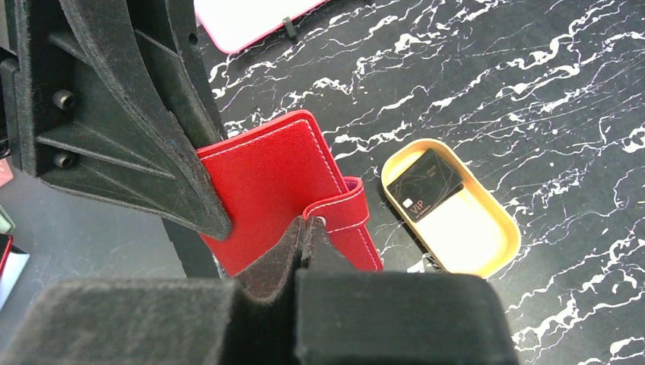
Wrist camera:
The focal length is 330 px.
how wide the black card at pixel 428,182 is? Give it in cm. No need to be exact.
Answer: Probably around 8 centimeters.
Tell which is farther away: the black card at pixel 428,182 or the red card holder at pixel 278,182.
Answer: The black card is farther.
What's the depth of the tan oval tray at pixel 466,232 in this frame? Give it in cm. No need to be exact.
Answer: Approximately 44 centimeters.
Checking: how far is the red card holder at pixel 278,182 from the tan oval tray at pixel 466,232? Give it in cm. No need to be exact.
Answer: My estimate is 37 centimeters.
